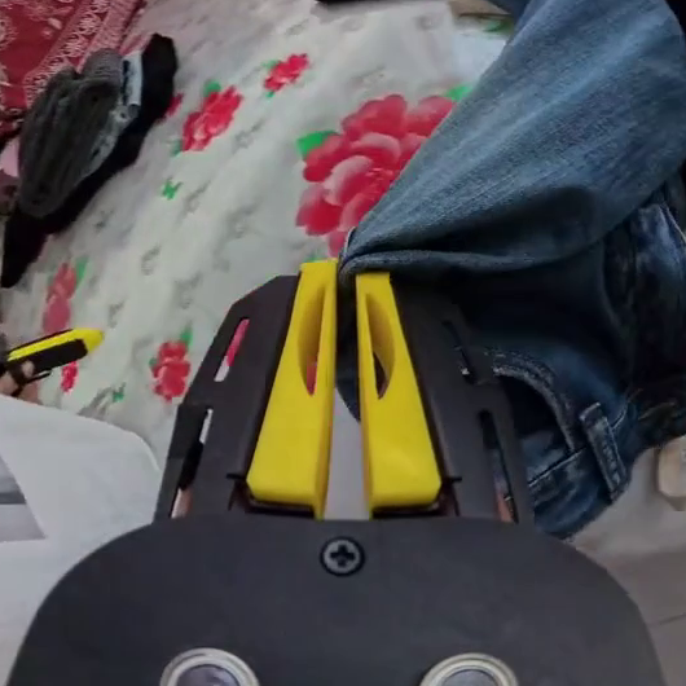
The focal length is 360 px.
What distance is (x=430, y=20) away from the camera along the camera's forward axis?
44.6 centimetres

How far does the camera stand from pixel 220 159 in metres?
0.641

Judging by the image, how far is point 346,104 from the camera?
503 millimetres

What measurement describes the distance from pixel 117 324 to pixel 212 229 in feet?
1.112

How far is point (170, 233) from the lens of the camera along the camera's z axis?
0.680m

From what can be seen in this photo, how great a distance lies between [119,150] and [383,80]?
814 mm

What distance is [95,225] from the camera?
2.930 feet

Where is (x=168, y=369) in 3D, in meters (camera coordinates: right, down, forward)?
(-0.310, 0.056, 0.611)

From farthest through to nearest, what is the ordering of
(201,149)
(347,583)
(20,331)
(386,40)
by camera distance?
(20,331) → (201,149) → (386,40) → (347,583)

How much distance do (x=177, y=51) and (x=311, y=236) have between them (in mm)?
1055

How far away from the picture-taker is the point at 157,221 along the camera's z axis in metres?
0.717

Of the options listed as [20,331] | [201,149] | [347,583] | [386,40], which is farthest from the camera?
[20,331]

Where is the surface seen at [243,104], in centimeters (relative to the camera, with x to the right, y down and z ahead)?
(-21.2, -50.0, 64.1)

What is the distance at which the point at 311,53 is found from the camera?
22.33 inches

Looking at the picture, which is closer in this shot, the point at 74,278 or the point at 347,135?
the point at 347,135

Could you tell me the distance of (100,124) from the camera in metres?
0.745

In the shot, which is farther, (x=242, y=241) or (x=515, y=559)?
(x=242, y=241)

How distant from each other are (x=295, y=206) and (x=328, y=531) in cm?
52.8

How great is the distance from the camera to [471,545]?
0.173 ft

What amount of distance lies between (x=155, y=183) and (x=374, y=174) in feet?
1.985

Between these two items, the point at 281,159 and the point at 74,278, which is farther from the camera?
the point at 74,278

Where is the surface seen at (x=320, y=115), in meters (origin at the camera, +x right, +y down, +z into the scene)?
(-0.036, -0.377, 0.527)

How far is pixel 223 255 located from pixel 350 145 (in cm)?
28.2
